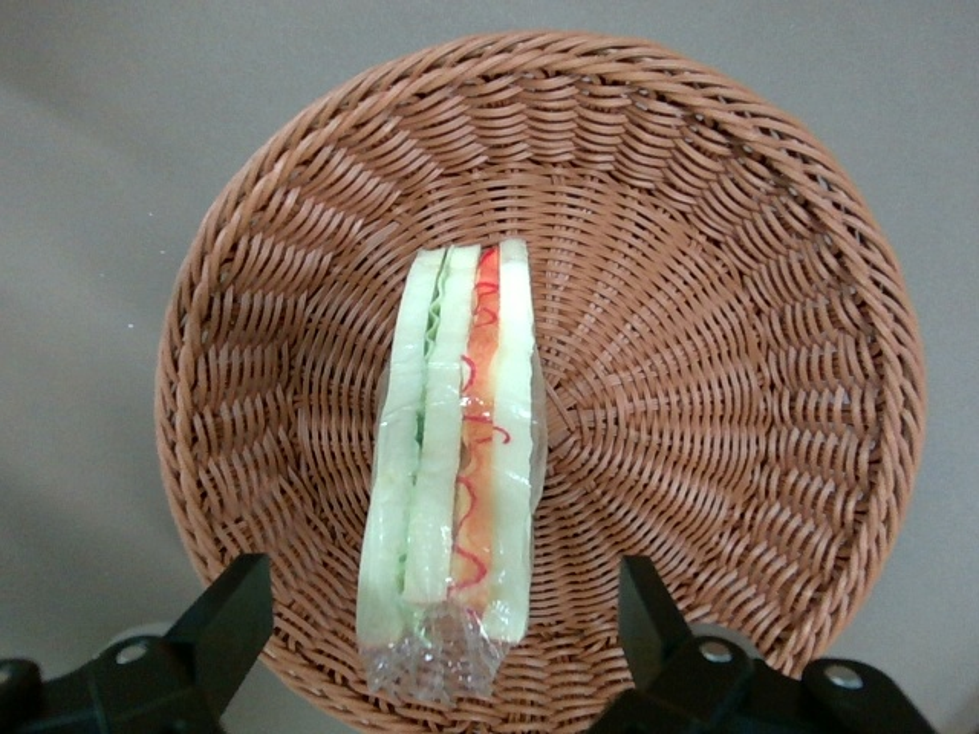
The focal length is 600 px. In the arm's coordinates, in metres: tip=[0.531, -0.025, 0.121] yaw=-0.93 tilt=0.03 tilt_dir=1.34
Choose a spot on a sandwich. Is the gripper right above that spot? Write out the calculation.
Sandwich: at (461, 444)
Going straight down, the gripper lands at: (450, 561)
Offset right in the picture ≈ 0.002 m
Offset up in the picture ≈ 0.028 m
Picture right, in the arm's axes = (cos(yaw), sin(yaw)) = (cos(-0.93), sin(-0.93)) = (0.598, -0.802)
Picture up, in the arm's axes = (-sin(yaw), cos(yaw)) = (0.802, 0.598)
Move = offset right * picture right + offset up * picture up = 0.002 * (0.598, -0.802) + 0.028 * (0.802, 0.598) = (0.024, 0.015) m
Target = tip + move = (0.531, -0.025) + (0.024, 0.015) = (0.555, -0.010) m
Length of the move = sqrt(0.024^2 + 0.015^2) = 0.028 m
Lined up (within 0.02 m)? 0.028 >= 0.02, so no
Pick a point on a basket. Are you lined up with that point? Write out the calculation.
Basket: at (735, 384)
Going straight down, the gripper lands at: (450, 561)
Offset right in the picture ≈ 0.117 m
Offset up in the picture ≈ 0.033 m
Picture right, in the arm's axes = (cos(yaw), sin(yaw)) = (cos(-0.93), sin(-0.93)) = (0.598, -0.802)
Picture up, in the arm's axes = (-sin(yaw), cos(yaw)) = (0.802, 0.598)
Move = offset right * picture right + offset up * picture up = 0.117 * (0.598, -0.802) + 0.033 * (0.802, 0.598) = (0.096, -0.074) m
Target = tip + move = (0.531, -0.025) + (0.096, -0.074) = (0.627, -0.099) m
Length of the move = sqrt(0.096^2 + (-0.074)^2) = 0.121 m
Lined up (within 0.02 m)? 0.121 >= 0.02, so no
